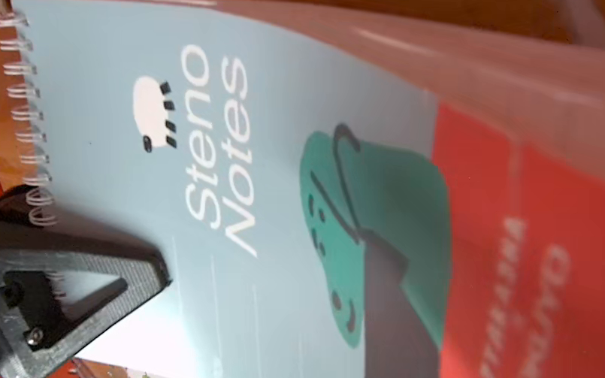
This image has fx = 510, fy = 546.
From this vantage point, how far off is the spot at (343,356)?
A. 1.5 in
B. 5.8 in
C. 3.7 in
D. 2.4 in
B
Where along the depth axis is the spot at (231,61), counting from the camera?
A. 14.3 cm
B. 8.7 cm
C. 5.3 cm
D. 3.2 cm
A
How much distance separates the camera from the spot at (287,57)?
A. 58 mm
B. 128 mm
B
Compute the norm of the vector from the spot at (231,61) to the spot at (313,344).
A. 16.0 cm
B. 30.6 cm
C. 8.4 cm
C
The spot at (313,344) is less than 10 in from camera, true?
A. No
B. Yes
B
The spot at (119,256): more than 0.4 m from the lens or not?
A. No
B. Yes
A
